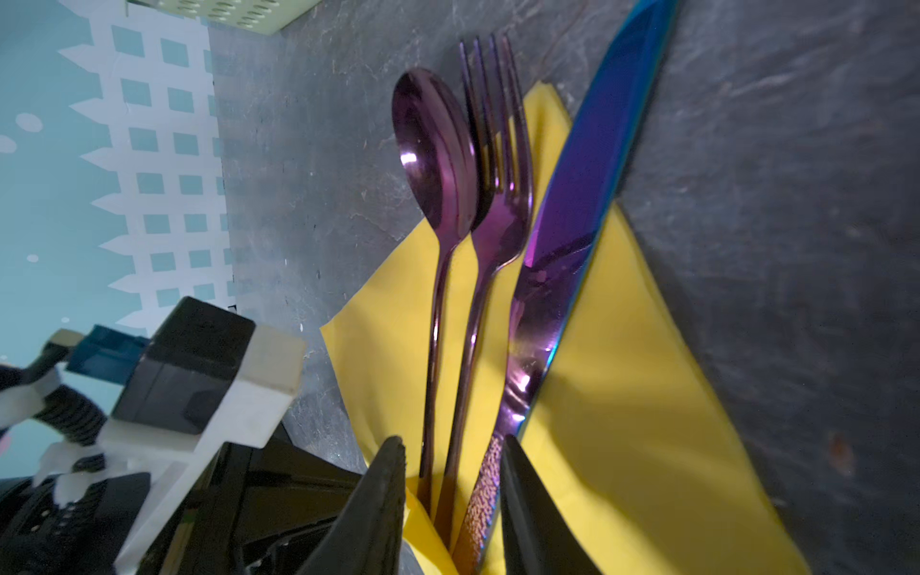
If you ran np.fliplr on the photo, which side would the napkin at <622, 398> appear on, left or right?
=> left
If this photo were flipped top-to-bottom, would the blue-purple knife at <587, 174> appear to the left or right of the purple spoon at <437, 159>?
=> right
